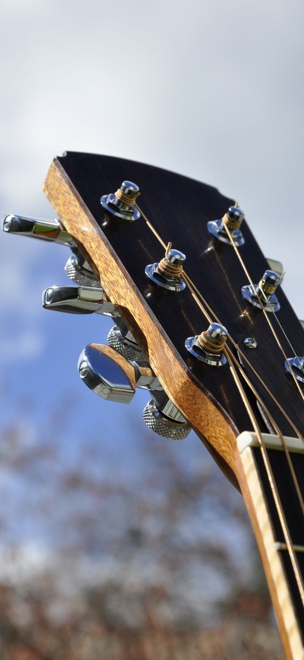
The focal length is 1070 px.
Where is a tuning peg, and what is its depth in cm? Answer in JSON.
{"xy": [125, 384], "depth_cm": 29.0}
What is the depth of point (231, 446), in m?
0.28
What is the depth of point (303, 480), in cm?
27.6
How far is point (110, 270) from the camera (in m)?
0.33
